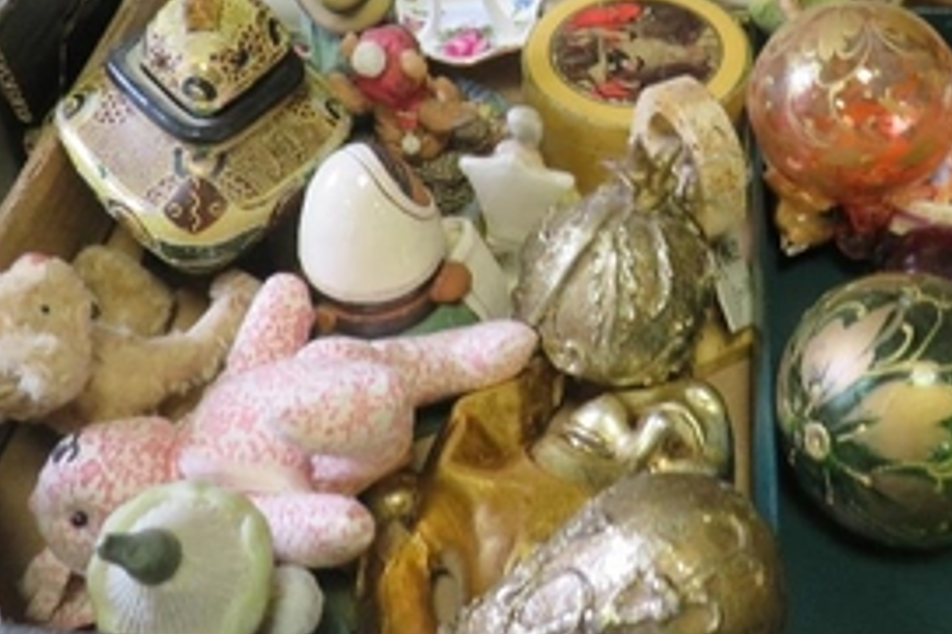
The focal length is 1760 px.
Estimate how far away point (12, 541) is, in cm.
59.6
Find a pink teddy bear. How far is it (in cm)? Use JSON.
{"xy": [267, 439], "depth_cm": 58.7}
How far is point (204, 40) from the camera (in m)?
0.642
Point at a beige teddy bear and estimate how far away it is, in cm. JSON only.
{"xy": [68, 338], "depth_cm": 58.6}
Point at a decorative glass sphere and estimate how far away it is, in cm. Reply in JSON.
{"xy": [908, 411], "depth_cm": 55.8}
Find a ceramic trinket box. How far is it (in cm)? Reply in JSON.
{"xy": [201, 127], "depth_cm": 64.0}
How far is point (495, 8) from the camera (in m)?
0.759
